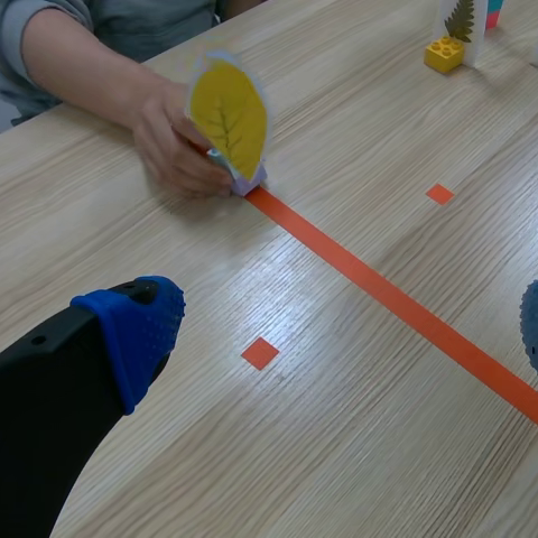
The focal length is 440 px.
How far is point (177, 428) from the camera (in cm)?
29.2
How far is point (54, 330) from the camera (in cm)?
7.9
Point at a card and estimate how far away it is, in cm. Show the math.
Location: (228, 119)
Edge pixels: (199, 76), (263, 147)
Size in pixels = sqrt((263 - 199)**2 + (147 - 76)**2) = 96 px
True size ~ 6.8 cm
Distance from the camera = focal length * true size / size in pixels = 440 * 6.8 / 96 = 31.2 cm
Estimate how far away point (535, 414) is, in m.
0.291
